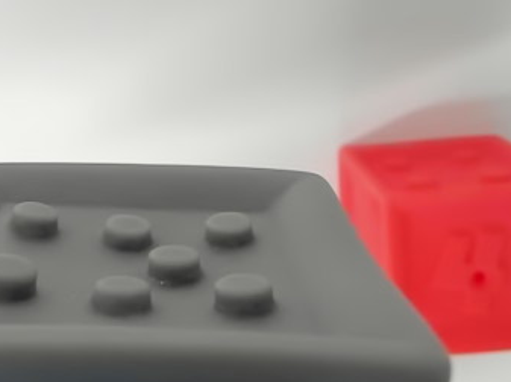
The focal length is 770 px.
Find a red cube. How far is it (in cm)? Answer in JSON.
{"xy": [464, 216], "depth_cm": 22.3}
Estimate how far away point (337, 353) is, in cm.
7.1
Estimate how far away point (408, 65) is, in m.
0.260
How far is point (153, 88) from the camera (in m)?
0.263
